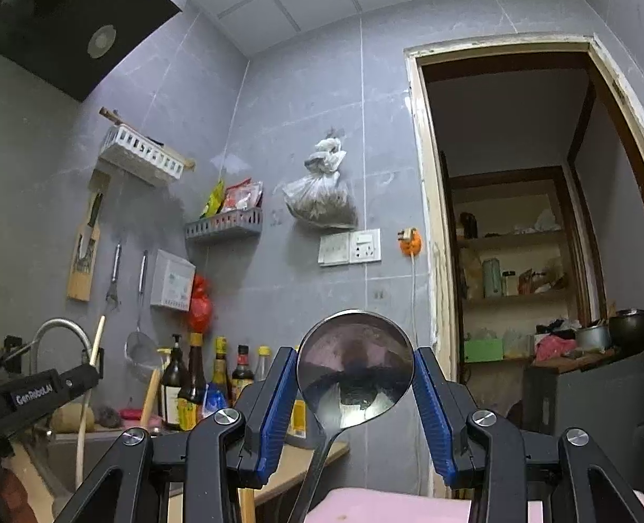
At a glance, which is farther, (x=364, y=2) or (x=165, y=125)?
(x=364, y=2)

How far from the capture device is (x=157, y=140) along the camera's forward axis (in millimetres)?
919

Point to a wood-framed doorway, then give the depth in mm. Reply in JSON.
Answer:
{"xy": [539, 246], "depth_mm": 1769}

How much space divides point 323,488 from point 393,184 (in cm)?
84.0

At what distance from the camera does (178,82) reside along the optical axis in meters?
0.986

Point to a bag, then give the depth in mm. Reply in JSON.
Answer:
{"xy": [323, 198], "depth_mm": 823}

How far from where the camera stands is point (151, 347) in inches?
32.72

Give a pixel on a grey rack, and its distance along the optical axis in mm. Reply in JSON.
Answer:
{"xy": [223, 225], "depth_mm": 937}

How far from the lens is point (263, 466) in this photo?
0.064 m

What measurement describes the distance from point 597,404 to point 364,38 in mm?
1598

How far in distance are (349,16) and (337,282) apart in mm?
1178

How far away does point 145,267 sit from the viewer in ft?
2.826

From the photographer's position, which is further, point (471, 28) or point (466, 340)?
point (466, 340)

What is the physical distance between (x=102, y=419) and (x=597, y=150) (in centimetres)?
220.6

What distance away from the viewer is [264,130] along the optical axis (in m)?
1.140

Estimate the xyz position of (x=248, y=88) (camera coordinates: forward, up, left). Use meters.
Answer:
(1.285, 0.772, 0.342)

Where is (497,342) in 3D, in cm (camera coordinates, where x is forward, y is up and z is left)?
(161.1, -45.7, -99.2)

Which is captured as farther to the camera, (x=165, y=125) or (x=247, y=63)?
(x=247, y=63)

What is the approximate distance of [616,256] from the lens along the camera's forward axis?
3.573ft

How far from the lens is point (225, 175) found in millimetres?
1170
